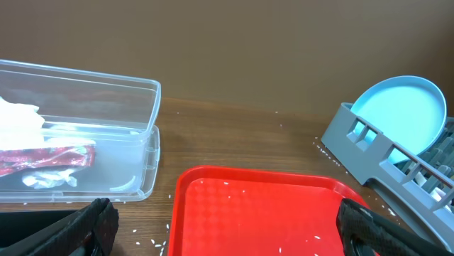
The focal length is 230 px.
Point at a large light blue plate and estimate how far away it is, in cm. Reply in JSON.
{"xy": [401, 105], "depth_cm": 44.1}
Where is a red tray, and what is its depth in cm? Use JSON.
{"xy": [250, 212], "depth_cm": 32.0}
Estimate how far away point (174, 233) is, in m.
0.255
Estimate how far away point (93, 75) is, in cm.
37.4
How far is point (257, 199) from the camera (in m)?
0.344
